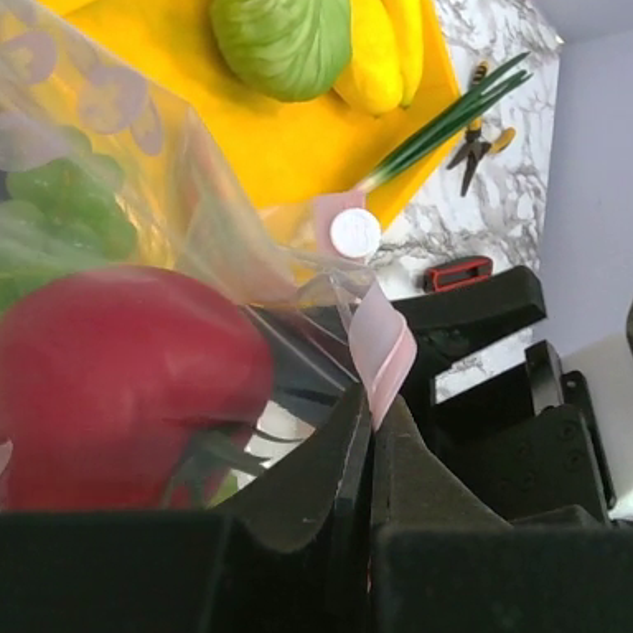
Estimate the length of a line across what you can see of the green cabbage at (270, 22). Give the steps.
True span ≈ 9.2 cm
Opposite edges: (211, 22), (350, 22)
Span in pixels = 350 − 211 = 139 px
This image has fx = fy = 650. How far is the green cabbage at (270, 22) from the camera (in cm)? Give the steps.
Depth = focal length × true span ÷ span in pixels = 650 × 9.2 ÷ 139 = 43.0 cm
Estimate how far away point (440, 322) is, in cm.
21.1
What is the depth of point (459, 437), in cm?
22.5
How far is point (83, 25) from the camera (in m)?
0.373
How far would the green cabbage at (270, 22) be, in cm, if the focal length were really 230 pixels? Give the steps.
Depth = focal length × true span ÷ span in pixels = 230 × 9.2 ÷ 139 = 15.2 cm
